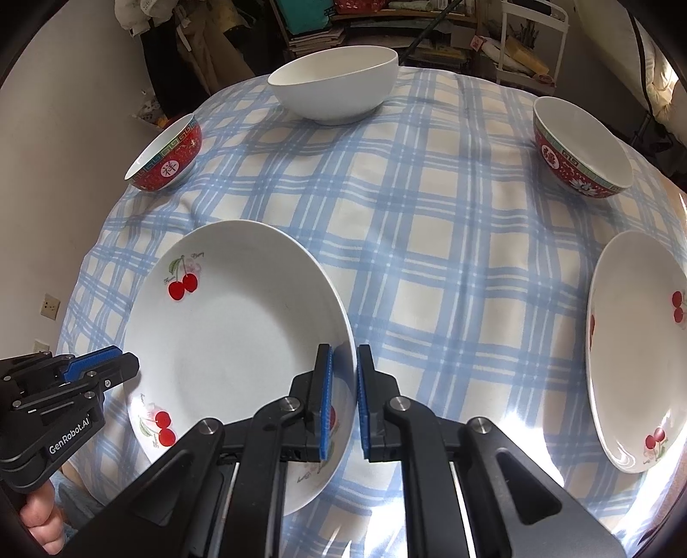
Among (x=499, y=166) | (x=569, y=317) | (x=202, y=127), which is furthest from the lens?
(x=202, y=127)

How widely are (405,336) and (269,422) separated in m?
0.102

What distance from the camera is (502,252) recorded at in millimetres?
153

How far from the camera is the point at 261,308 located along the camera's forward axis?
15.8 centimetres

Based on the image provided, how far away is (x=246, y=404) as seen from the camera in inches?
5.62

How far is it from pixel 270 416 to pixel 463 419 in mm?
112

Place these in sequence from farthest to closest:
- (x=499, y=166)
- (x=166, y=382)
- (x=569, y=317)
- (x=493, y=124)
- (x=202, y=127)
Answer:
(x=202, y=127) → (x=493, y=124) → (x=499, y=166) → (x=166, y=382) → (x=569, y=317)

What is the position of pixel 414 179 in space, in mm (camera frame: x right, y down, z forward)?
(55, -81, 187)

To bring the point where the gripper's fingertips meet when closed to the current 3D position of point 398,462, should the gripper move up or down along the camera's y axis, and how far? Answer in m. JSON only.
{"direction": "down", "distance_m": 0.067}

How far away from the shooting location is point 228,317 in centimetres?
16.3

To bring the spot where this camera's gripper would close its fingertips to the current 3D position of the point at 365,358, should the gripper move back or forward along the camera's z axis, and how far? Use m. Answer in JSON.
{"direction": "back", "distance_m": 0.024}

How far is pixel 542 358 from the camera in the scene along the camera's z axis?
0.412 ft

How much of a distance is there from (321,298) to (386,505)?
0.130 metres

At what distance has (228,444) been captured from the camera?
2.45 inches

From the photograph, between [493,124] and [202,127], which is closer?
[493,124]

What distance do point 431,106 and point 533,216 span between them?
0.162 metres

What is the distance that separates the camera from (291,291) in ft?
0.485

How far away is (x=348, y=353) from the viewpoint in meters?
0.111

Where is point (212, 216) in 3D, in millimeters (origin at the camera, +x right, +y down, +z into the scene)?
(-116, -61, 211)

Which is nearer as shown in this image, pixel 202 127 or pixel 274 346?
pixel 274 346

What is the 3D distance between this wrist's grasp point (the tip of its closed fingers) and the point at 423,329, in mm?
52

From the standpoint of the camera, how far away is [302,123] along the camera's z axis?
0.248 meters

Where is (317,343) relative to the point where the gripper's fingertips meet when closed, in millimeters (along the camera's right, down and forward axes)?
(-14, -6, 9)

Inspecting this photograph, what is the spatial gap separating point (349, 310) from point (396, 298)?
1.17 inches

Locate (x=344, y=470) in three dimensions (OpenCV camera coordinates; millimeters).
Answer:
(1, 109, 129)

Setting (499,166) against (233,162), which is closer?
(499,166)

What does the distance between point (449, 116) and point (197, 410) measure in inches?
13.31
